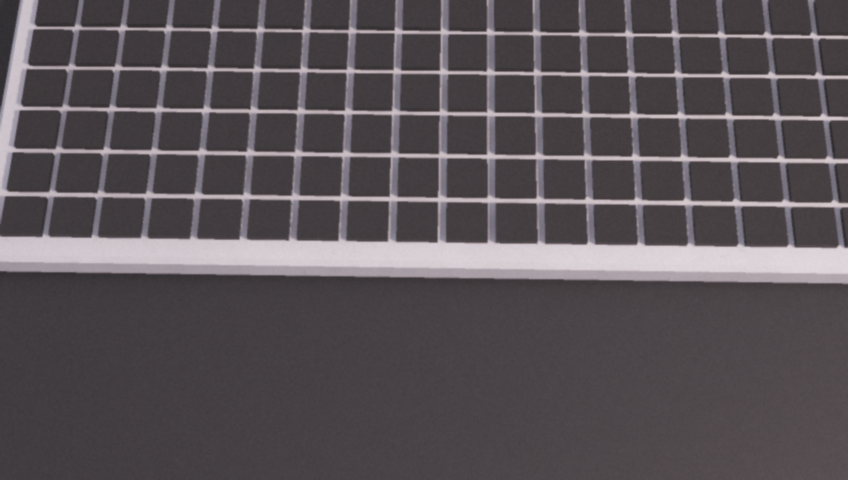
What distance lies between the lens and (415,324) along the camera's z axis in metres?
0.466

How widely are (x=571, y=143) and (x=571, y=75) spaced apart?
3.1 centimetres

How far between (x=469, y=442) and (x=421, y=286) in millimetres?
64

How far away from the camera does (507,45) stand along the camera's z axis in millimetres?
495

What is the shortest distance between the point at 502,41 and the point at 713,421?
0.173 meters

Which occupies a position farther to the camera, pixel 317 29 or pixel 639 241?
pixel 317 29

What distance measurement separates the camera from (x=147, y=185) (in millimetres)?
475

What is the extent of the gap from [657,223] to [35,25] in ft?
0.876

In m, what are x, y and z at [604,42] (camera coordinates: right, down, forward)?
(0.074, -0.081, 0.495)

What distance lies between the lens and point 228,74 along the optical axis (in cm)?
49.1

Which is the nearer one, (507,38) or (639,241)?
(639,241)

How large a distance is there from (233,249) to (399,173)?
7.0 cm

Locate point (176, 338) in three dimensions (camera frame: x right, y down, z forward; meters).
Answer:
(-0.095, 0.038, 0.464)

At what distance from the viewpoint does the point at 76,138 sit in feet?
1.573

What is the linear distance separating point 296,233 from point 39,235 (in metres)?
0.098

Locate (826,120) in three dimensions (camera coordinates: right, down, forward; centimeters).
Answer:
(16.1, -4.8, 48.4)

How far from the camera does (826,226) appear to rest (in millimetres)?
463

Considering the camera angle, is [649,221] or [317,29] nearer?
[649,221]

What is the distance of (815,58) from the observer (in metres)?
0.495

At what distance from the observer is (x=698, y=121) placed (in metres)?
0.481

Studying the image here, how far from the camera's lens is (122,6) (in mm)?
506
